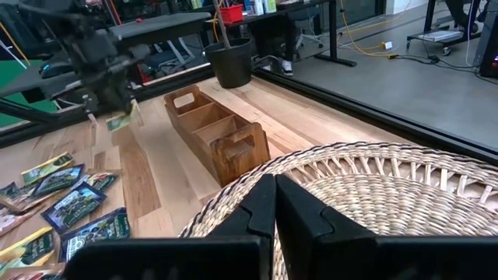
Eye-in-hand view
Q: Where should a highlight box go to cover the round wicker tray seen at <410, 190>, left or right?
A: right
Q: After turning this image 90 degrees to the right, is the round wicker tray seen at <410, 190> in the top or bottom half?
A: bottom
